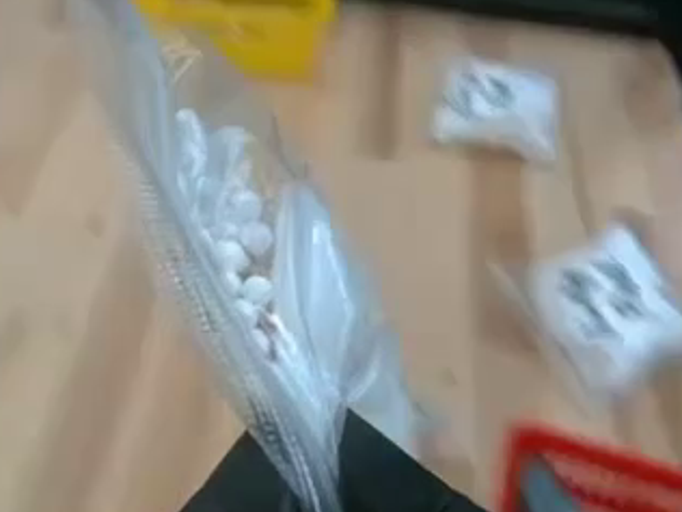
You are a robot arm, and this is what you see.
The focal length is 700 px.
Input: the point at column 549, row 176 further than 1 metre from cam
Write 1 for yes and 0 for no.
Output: 0
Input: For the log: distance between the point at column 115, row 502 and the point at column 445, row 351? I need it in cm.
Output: about 19.9 centimetres
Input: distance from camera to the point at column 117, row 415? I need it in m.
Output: about 0.344 metres
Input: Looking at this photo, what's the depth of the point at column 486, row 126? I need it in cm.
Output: about 51.9 centimetres
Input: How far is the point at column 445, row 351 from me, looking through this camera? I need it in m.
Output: about 0.405 metres
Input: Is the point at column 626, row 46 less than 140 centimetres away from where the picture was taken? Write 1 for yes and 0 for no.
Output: 1
